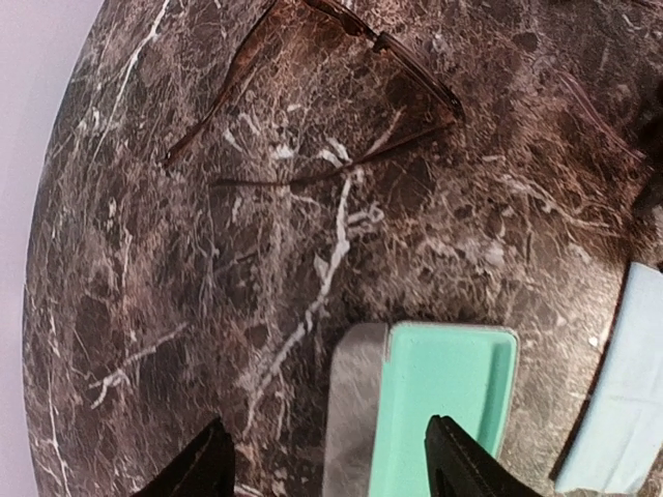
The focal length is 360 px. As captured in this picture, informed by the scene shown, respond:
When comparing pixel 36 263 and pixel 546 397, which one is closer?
pixel 546 397

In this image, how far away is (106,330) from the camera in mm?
263

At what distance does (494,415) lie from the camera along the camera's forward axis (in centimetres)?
16.1

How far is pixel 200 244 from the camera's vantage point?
0.231 m

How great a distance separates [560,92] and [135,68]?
0.343 meters

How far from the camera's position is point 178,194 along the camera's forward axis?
0.789ft

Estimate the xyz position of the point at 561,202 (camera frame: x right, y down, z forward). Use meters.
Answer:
(0.128, -0.025, 0.159)

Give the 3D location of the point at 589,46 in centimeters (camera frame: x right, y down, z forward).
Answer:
(16.6, -12.7, 15.2)

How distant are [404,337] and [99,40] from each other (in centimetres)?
43.3

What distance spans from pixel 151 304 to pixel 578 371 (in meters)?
0.284

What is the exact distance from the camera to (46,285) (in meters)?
0.304

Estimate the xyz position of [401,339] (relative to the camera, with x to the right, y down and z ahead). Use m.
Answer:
(0.041, 0.047, 0.180)

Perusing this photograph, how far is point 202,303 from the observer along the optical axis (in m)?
0.228

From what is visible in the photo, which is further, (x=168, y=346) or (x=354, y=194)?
(x=168, y=346)

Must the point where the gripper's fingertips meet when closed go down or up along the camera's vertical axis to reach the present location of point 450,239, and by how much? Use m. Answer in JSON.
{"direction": "up", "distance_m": 0.059}

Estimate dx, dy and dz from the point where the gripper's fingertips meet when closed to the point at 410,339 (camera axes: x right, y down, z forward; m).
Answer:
(0.044, -0.006, 0.089)

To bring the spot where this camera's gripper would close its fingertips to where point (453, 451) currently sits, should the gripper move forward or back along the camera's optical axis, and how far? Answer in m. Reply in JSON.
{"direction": "back", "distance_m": 0.023}

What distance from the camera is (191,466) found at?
0.215 feet

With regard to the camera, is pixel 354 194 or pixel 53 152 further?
pixel 53 152

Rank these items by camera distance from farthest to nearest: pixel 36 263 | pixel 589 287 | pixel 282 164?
pixel 36 263 → pixel 282 164 → pixel 589 287

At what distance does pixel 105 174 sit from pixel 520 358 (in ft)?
1.127

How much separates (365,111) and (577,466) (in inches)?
9.73

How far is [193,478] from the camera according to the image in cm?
6.3

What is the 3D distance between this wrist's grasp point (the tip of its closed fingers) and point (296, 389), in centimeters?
11.6

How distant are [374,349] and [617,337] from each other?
5.82 inches

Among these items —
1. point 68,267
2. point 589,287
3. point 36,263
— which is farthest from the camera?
point 36,263

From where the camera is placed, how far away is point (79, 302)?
0.914ft
